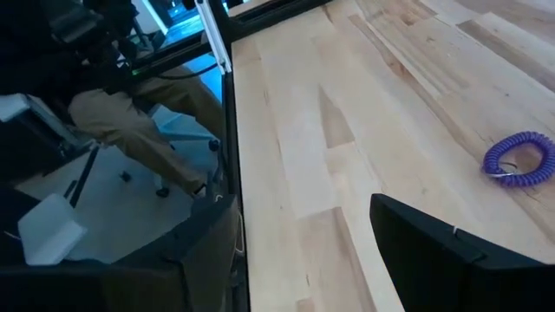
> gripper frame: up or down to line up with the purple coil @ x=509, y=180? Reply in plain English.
To aim directly at the purple coil @ x=509, y=180, the end effector must shift, in its own frame, down.
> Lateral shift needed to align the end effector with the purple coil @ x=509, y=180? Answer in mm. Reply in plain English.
Laterally, the purple coil @ x=509, y=180 lies away from the gripper tips by 164 millimeters to the right.
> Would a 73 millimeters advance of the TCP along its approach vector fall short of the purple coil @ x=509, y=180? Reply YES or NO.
YES
